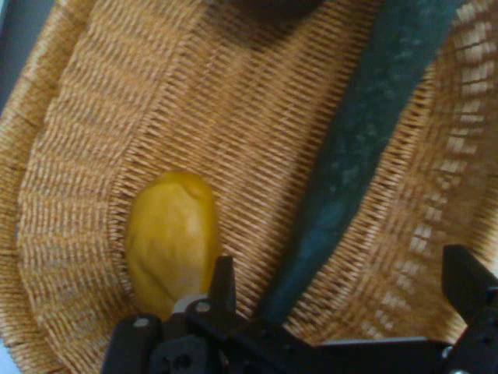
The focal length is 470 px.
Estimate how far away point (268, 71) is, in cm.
31.7
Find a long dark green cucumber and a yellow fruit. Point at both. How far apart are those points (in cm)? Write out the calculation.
Long dark green cucumber: pixel (365, 132), depth ~ 25.2 cm
Yellow fruit: pixel (172, 234), depth ~ 26.9 cm
Gap in the image plane ~ 12.0 cm
Depth gap = 26.9 - 25.2 = 1.7 cm
Total distance = sqrt(gap in the image plane**2 + depth gap**2) = sqrt(12.0**2 + 1.7**2) = 12.1 cm
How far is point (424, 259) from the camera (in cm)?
27.7
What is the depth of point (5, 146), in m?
0.269
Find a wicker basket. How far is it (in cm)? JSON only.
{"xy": [70, 258], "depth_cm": 29.5}
